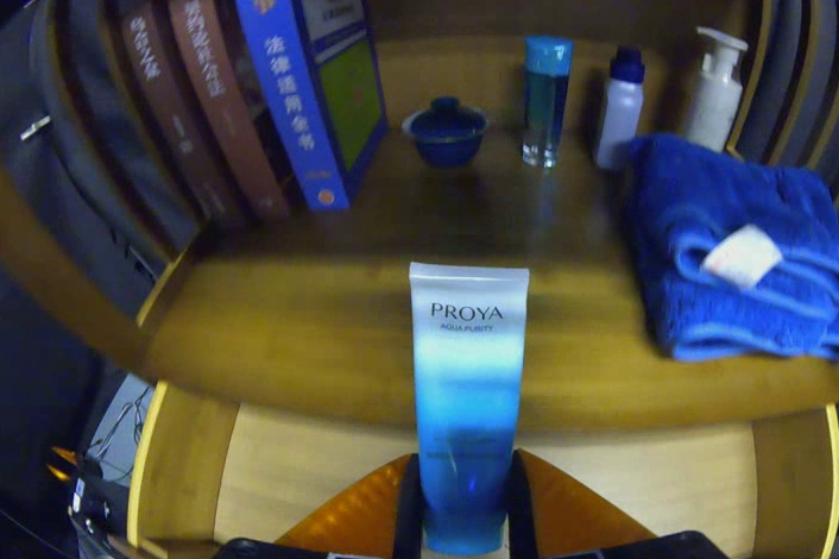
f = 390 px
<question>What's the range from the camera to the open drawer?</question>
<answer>Roughly 10.7 in</answer>
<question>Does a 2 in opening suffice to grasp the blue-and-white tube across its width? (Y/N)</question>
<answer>Y</answer>
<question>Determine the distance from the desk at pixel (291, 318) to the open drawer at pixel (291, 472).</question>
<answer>Roughly 6.3 in</answer>
